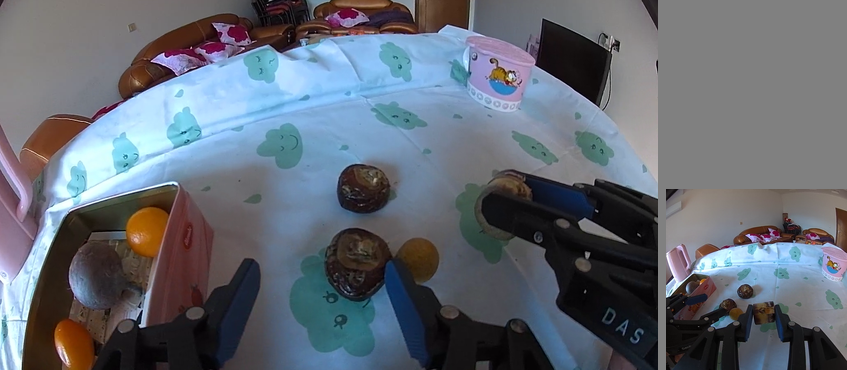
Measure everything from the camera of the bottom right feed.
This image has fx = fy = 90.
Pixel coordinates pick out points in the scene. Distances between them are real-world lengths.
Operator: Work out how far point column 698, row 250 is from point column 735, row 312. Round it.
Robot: 55 inches
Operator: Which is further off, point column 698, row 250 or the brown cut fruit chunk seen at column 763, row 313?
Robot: point column 698, row 250
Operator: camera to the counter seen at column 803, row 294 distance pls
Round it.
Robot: 7 inches
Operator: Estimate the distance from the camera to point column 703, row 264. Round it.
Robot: 16 inches
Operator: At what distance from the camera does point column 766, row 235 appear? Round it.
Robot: 93 inches
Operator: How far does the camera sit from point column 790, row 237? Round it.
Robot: 105 inches
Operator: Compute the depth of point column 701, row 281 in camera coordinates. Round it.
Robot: 10 inches
